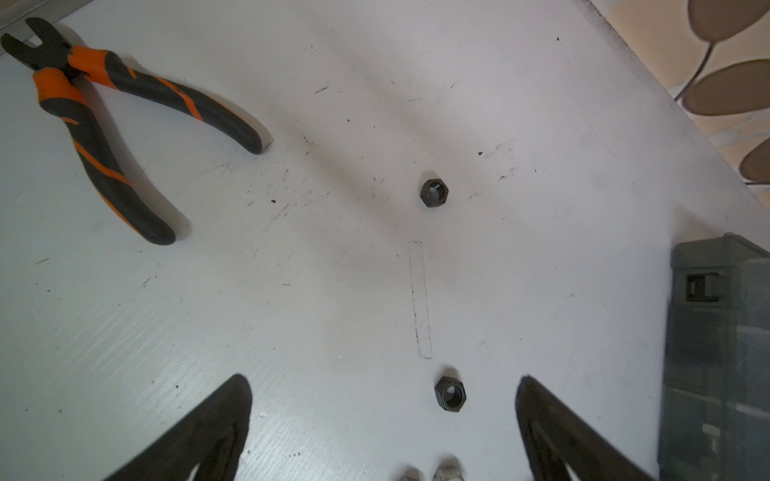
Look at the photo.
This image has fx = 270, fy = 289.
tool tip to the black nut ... 14.7 centimeters
